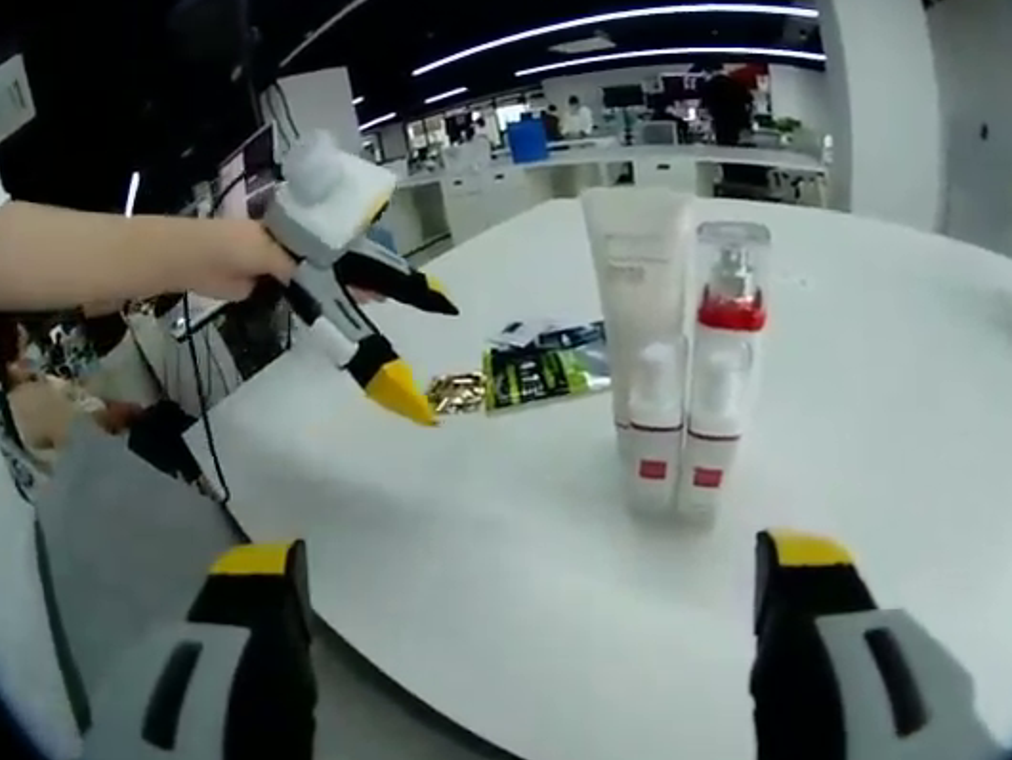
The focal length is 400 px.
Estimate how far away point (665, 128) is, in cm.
303.3
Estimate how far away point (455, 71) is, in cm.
429.0
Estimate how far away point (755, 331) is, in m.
0.180
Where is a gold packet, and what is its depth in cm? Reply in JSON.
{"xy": [455, 394], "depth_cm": 38.8}
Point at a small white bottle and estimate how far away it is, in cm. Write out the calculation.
Pixel: (655, 398)
Edges: (630, 426), (680, 429)
Apparent size = √((680 − 630)² + (429 − 426)²) = 50 px
Real size ≈ 2.5 cm
Depth = focal length × real size / apparent size = 400 × 2.5 / 50 = 20.0 cm
